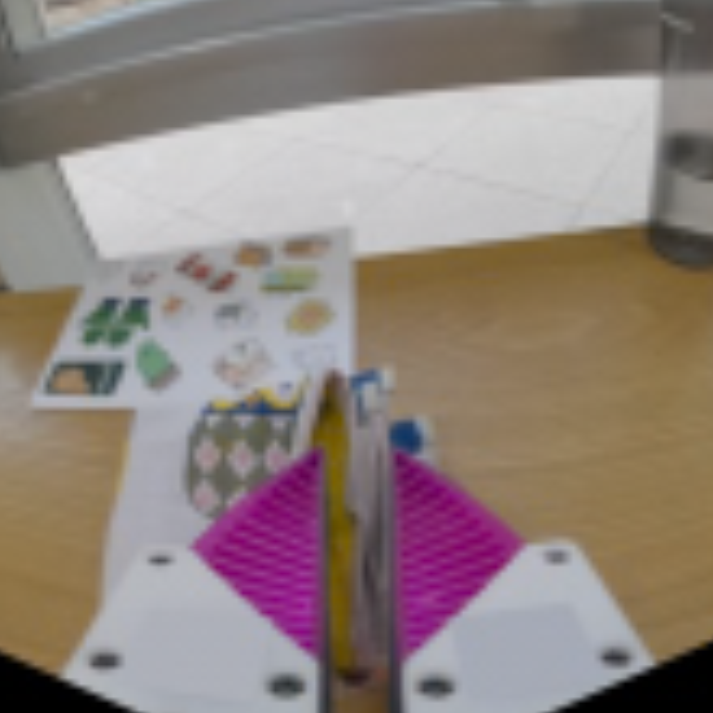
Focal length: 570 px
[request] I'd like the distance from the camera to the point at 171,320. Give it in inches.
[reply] around 14.3 inches
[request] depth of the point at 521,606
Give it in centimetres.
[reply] around 8.9 centimetres
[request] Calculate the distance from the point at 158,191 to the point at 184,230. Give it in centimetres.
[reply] around 5.5 centimetres
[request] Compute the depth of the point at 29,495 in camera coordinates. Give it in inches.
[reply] around 11.0 inches
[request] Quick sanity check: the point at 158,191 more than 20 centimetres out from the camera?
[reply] yes
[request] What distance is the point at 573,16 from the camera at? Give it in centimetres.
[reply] around 30.8 centimetres
